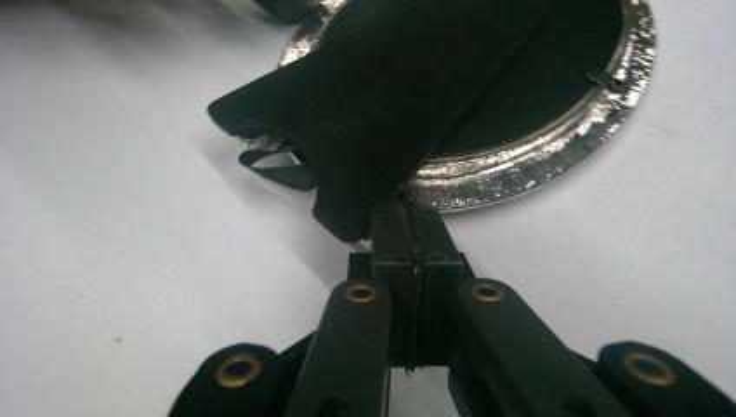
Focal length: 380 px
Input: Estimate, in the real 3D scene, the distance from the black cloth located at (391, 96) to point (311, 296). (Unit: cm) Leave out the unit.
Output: 6.7
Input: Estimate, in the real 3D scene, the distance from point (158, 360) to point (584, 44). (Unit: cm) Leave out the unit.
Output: 18.4
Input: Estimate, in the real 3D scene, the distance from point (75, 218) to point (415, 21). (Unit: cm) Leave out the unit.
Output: 14.1
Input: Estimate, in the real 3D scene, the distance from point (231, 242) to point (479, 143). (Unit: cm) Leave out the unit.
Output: 8.1
